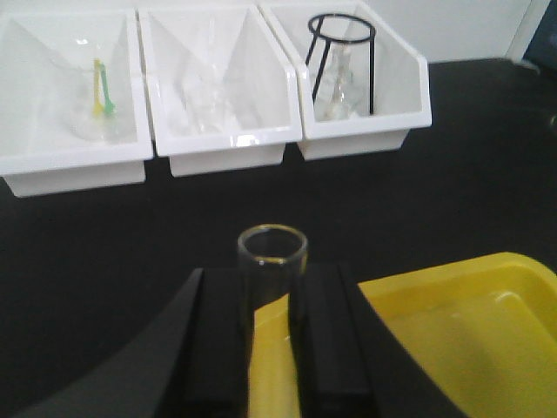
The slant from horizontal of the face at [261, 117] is 75 degrees.
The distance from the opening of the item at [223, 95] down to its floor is 103 mm.
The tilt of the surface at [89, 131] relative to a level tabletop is 20 degrees.
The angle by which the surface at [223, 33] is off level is 87 degrees.
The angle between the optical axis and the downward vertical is 44 degrees.
